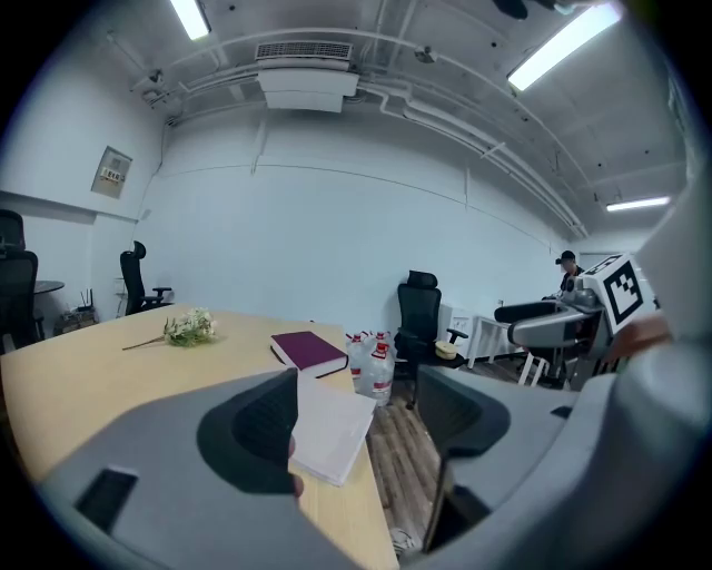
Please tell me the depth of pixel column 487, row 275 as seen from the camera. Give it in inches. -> The camera sees pixel column 487, row 275 at a depth of 76.8 in.
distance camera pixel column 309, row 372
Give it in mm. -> From where the picture was taken, pixel column 309, row 372 is about 377 mm away.
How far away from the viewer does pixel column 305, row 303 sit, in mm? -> Pixel column 305, row 303 has a depth from the camera of 1652 mm.
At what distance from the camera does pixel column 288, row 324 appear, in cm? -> The range from the camera to pixel column 288, row 324 is 78.9 cm.
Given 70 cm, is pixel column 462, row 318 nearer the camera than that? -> no
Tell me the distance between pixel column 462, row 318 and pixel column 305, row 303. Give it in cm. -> Pixel column 305, row 303 lies at a distance from pixel column 462, row 318 of about 165.6 cm.
